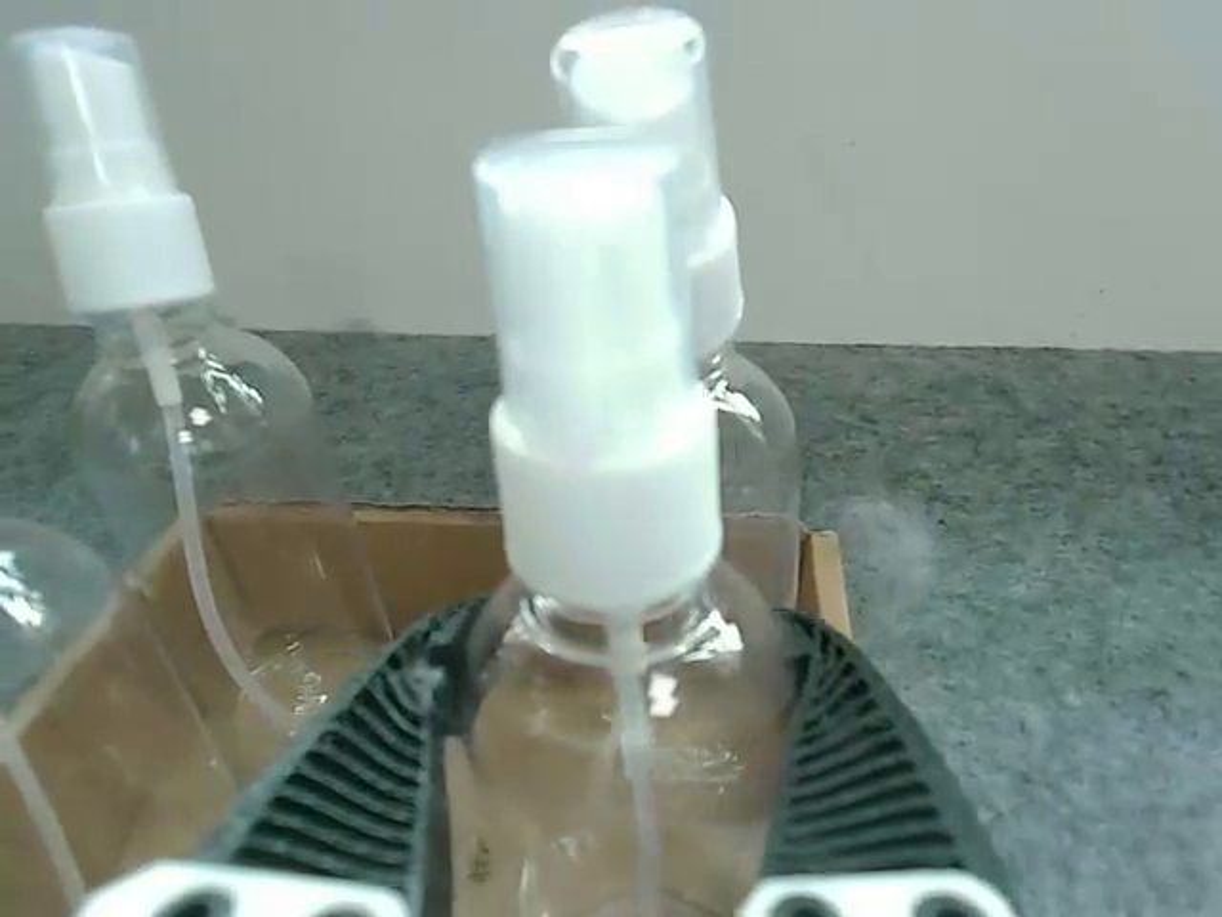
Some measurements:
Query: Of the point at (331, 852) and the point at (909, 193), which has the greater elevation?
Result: the point at (331, 852)
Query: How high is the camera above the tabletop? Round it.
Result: 17 centimetres
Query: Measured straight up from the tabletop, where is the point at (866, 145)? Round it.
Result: 7 centimetres
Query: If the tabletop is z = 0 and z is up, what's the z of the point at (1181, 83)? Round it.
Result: 9 centimetres
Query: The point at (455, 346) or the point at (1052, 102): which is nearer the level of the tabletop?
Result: the point at (455, 346)
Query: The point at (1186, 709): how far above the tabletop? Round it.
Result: 0 centimetres
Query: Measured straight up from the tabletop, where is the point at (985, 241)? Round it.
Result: 4 centimetres
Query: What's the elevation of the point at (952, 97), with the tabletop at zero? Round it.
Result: 9 centimetres
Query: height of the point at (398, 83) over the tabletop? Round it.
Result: 10 centimetres
